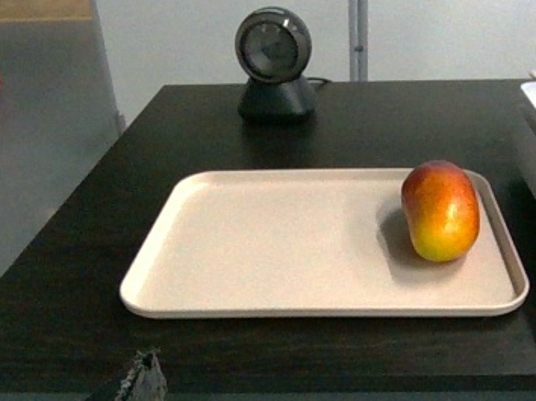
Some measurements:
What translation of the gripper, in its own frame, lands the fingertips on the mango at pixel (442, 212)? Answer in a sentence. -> In the end effector's own frame, reaching the mango at pixel (442, 212) takes a move of 0.065 metres to the right, 0.158 metres down and 0.328 metres forward.
